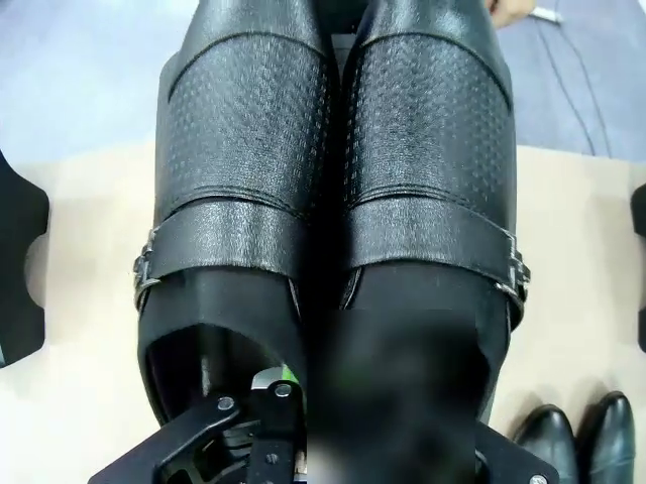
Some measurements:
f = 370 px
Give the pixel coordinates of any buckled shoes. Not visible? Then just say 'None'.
(x=414, y=131)

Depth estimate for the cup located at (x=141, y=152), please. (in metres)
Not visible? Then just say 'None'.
None

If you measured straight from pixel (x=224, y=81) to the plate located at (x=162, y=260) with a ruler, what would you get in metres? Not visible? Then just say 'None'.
None

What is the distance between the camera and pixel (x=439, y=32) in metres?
0.118 meters

